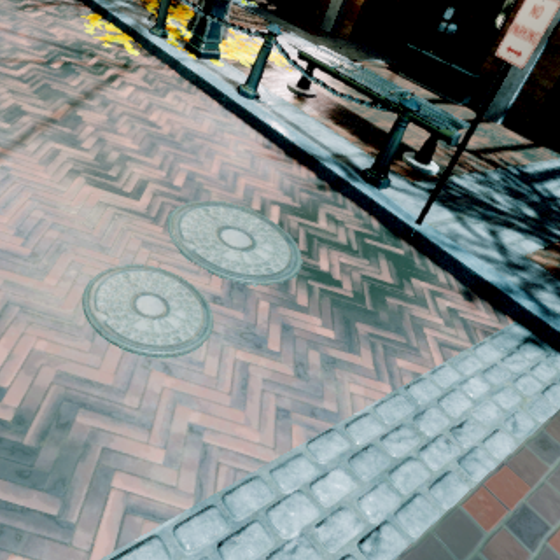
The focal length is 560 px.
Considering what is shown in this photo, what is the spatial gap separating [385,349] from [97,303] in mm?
1877

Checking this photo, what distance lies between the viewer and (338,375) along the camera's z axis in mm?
3456

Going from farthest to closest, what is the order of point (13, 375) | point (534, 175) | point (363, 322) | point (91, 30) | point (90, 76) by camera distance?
point (534, 175) > point (91, 30) > point (90, 76) > point (363, 322) > point (13, 375)

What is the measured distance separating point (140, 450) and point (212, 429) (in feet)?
1.27

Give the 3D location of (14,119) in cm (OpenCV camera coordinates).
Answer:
(-230, -139, 447)

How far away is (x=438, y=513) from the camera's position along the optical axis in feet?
9.64

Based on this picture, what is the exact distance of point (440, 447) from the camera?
3299 mm

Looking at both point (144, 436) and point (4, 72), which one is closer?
point (144, 436)

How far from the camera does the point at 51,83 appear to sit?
5.31 meters

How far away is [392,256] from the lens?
4.90 metres

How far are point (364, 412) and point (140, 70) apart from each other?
16.6ft

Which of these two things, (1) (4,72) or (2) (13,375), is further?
(1) (4,72)

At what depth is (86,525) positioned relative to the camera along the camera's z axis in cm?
221

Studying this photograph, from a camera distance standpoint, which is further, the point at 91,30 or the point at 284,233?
the point at 91,30

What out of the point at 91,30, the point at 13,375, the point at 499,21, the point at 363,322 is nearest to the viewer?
the point at 13,375

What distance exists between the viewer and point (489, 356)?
13.8 feet

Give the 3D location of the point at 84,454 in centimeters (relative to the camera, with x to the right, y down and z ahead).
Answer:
(-86, 75, 243)

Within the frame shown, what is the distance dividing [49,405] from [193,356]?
2.75 ft

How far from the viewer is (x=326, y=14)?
11.9 meters

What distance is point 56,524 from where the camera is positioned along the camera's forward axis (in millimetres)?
2170

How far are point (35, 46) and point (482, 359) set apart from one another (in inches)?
221

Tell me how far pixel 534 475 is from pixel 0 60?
5.77m

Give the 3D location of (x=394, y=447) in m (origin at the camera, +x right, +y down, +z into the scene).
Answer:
(0.57, 0.86, 3.17)
